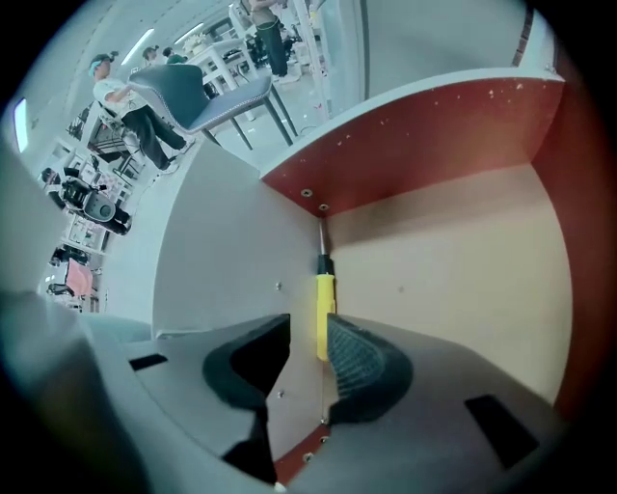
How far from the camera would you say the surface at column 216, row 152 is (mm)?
That's 91 millimetres.

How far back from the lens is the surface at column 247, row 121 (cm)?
The camera is 112.9 centimetres from the surface at column 247, row 121.

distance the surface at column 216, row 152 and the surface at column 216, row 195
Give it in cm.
About 3.8 centimetres apart.

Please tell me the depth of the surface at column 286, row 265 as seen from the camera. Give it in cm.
Around 12.8 centimetres.

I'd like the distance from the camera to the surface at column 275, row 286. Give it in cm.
11.3 centimetres or so.

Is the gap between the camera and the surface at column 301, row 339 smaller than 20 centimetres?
Yes

